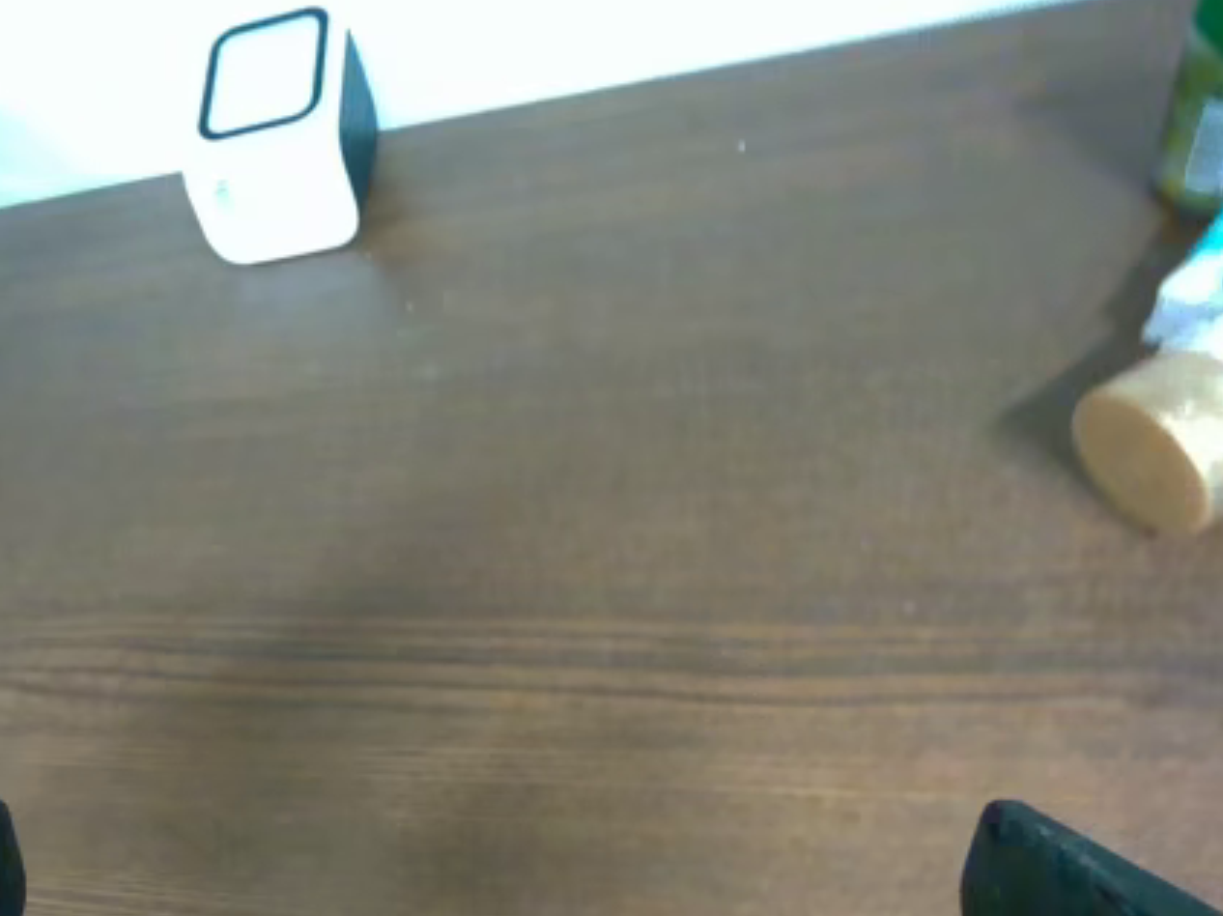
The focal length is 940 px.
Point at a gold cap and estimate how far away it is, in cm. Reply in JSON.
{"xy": [1180, 442], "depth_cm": 24.5}
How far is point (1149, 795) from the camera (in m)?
0.228
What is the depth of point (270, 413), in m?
0.432
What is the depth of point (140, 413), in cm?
46.2
